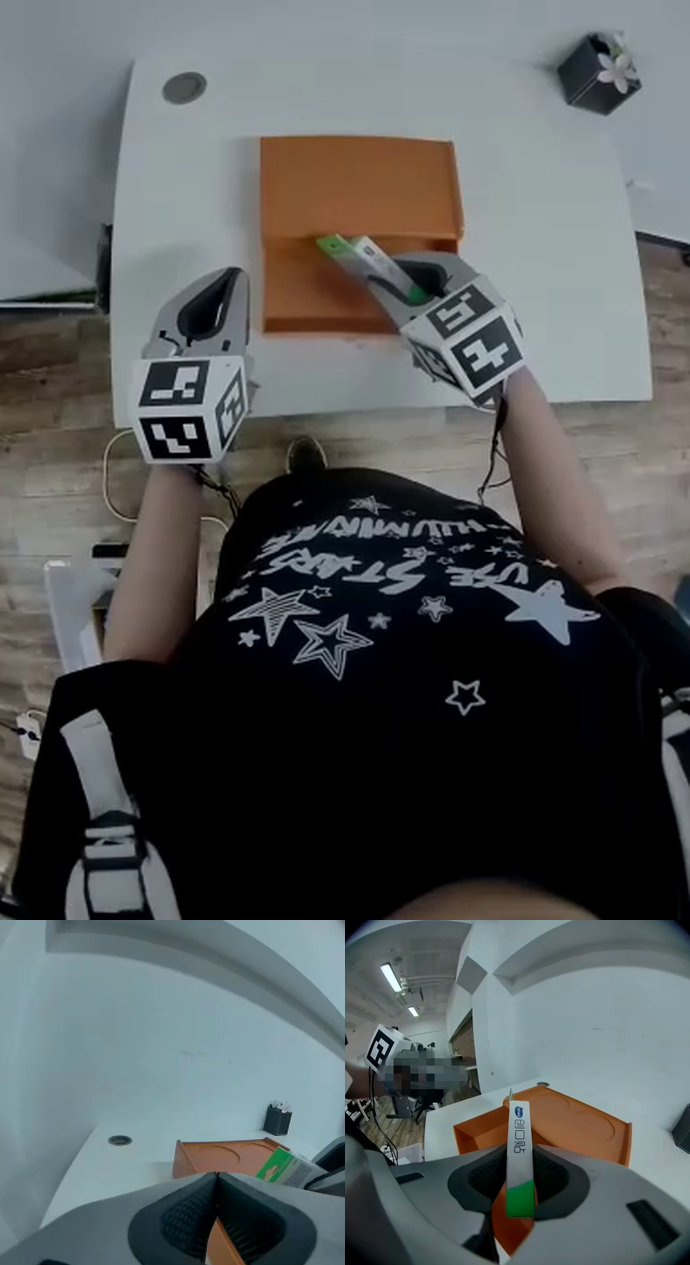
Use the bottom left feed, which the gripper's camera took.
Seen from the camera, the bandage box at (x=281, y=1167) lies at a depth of 5.7 inches.
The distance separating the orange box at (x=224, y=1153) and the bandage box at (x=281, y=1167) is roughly 7.2 inches.
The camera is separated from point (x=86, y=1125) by 22.7 inches.
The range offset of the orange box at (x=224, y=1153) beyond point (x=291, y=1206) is 10.7 inches.
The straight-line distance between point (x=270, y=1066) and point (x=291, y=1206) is 32.3 inches.
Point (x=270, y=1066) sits 27.5 inches from the camera.
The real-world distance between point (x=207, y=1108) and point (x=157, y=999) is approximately 19.3 inches.
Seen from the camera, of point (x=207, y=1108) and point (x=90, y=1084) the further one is point (x=207, y=1108).
